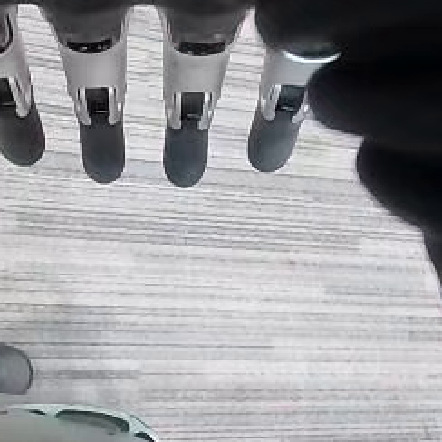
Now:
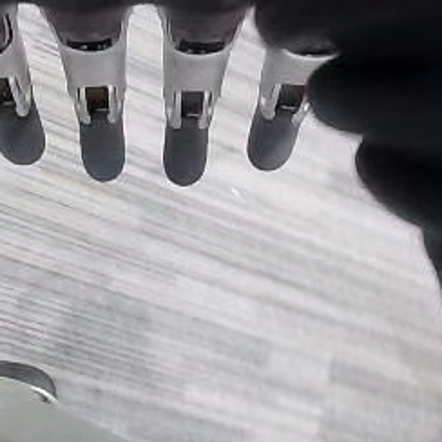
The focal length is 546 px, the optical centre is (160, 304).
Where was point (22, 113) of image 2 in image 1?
on the gripper
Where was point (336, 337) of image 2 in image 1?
out of view
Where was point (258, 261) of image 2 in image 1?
hidden
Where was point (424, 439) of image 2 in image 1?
out of view
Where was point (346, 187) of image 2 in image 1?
out of view
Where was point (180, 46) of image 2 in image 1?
on the gripper
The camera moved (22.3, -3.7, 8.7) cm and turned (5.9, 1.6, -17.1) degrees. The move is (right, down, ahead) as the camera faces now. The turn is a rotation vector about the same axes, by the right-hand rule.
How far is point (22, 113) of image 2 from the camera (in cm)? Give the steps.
Match in image 1: it moves with the camera, so can't triangulate
Estimated depth ≈ 15.5 cm
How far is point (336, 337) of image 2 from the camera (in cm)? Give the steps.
Match in image 1: out of view, so can't triangulate
Estimated depth ≈ 69.1 cm
